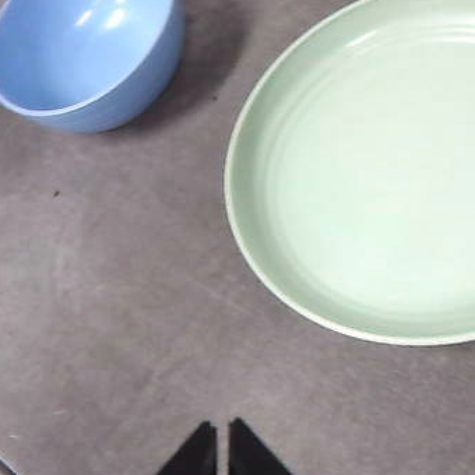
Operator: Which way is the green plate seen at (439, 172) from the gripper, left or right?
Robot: right
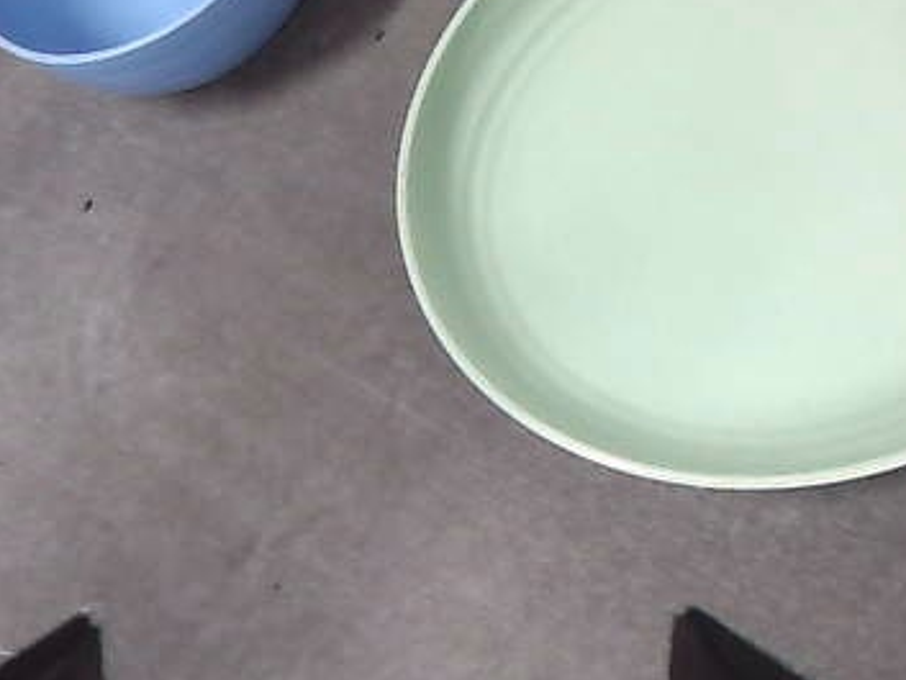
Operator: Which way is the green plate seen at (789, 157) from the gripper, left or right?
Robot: right
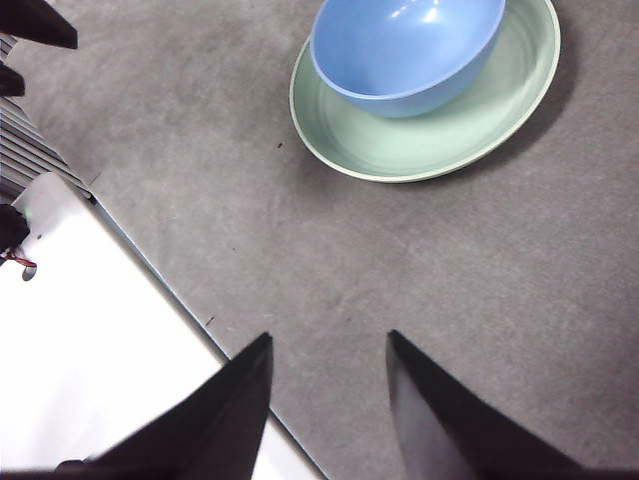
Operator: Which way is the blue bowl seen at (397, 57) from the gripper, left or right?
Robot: right
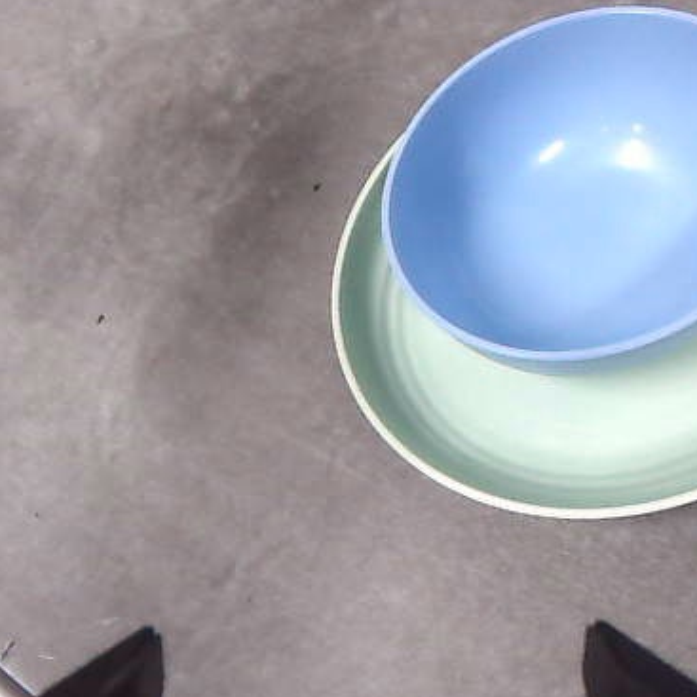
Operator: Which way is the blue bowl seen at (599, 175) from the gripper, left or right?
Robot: right
